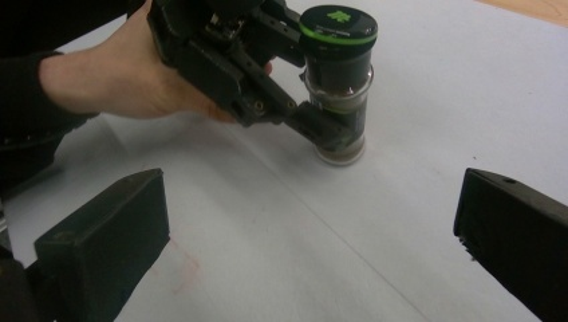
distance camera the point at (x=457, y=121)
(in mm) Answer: 237 mm.
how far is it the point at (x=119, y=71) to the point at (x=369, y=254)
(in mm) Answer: 199 mm.
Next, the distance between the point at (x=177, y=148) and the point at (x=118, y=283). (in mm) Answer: 217 mm.
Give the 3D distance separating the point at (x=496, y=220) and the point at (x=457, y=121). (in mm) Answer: 188 mm.
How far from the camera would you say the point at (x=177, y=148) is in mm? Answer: 269 mm.
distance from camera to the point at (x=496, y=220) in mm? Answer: 77 mm.
